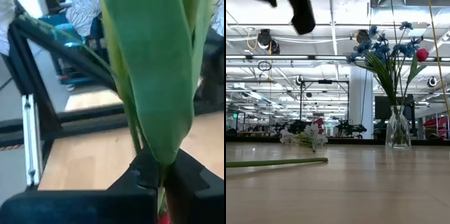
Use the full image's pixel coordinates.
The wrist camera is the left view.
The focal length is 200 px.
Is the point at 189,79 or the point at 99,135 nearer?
the point at 189,79

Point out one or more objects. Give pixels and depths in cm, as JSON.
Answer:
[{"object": "leaf", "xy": [157, 93], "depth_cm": 6.4}]

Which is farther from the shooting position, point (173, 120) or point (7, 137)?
point (7, 137)

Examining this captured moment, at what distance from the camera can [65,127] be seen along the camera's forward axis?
1.420ft

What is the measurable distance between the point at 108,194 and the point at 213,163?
12.49 inches

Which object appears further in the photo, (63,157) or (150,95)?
(63,157)

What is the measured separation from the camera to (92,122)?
433 millimetres

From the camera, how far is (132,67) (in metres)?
0.061

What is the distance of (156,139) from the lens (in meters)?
0.073

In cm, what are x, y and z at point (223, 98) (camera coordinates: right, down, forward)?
(23.2, -2.8, 38.9)

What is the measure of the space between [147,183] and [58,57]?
32.2cm

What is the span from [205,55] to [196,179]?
13.83 inches

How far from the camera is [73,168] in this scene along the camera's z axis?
1.173 feet

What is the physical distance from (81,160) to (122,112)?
0.137 meters

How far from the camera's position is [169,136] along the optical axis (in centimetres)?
7.1

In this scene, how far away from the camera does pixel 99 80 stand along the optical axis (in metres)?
0.362

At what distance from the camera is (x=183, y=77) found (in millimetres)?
60

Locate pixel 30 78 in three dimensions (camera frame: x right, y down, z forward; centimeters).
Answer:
(-13.5, -5.7, 36.1)
